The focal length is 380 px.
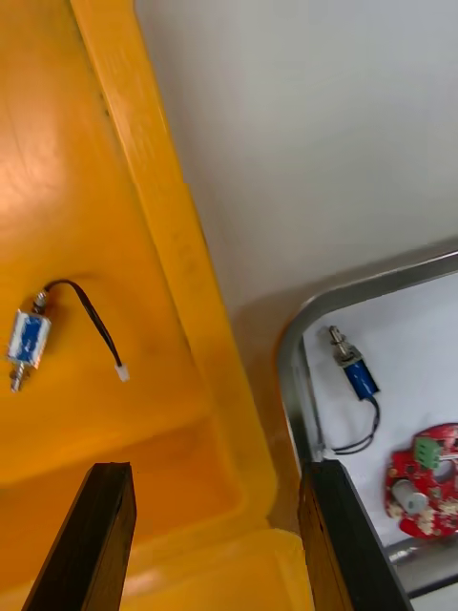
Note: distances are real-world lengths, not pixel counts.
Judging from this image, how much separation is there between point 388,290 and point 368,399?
84 mm

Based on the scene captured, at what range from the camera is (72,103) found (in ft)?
0.542

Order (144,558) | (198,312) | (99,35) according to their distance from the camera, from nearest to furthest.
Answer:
1. (99,35)
2. (198,312)
3. (144,558)

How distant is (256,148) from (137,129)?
87mm

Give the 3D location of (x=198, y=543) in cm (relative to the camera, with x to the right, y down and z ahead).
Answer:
(-1.0, 11.3, 17.0)

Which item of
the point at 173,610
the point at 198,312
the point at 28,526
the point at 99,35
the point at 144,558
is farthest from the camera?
the point at 173,610

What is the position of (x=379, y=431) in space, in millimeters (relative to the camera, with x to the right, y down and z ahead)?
(109, 92, 254)

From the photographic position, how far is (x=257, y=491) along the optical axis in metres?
0.166

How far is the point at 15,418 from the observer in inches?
8.14

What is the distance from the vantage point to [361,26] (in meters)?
0.177

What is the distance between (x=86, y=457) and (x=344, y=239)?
19.7cm

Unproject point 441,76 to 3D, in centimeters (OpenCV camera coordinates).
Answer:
(11.4, -11.3, 19.0)

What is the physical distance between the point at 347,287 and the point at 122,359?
125 millimetres

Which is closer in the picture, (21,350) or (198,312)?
(198,312)

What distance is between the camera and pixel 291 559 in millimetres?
183

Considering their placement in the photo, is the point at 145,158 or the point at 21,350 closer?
the point at 145,158

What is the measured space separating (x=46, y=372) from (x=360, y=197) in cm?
19.5

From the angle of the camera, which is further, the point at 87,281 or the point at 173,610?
the point at 173,610

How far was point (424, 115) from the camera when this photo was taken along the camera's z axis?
195 millimetres

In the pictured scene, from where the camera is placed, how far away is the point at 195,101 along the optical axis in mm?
175

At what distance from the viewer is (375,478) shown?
26.7 cm

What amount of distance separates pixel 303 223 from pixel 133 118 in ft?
0.379

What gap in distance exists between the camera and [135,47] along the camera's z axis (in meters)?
0.107
